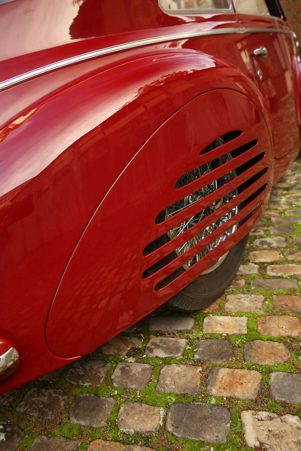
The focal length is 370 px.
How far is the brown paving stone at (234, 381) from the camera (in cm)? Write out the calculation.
Edges: (207, 381), (260, 386)
Physical size ≈ 22.5 cm
Apparent size = √((260 - 207)² + (386 - 381)²) = 53 px
Distance from the camera = focal length × physical size / apparent size = 370 × 22.5 / 53 = 157.1 cm
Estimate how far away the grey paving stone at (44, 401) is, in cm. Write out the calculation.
Edges: (16, 409), (67, 396)
Physical size ≈ 22.8 cm
Apparent size = √((67 - 16)² + (409 - 396)²) = 53 px
Distance from the camera = focal length × physical size / apparent size = 370 × 22.8 / 53 = 159.2 cm
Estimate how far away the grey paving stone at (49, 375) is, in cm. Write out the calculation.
Edges: (37, 379), (64, 367)
Physical size ≈ 13.7 cm
Apparent size = √((64 - 37)² + (379 - 367)²) = 30 px
Distance from the camera = focal length × physical size / apparent size = 370 × 13.7 / 30 = 169.0 cm
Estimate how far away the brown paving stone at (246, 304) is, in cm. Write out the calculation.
Edges: (225, 303), (263, 303)
Physical size ≈ 21.2 cm
Apparent size = 263 - 225 = 38 px
Distance from the camera = focal length × physical size / apparent size = 370 × 21.2 / 38 = 206.4 cm
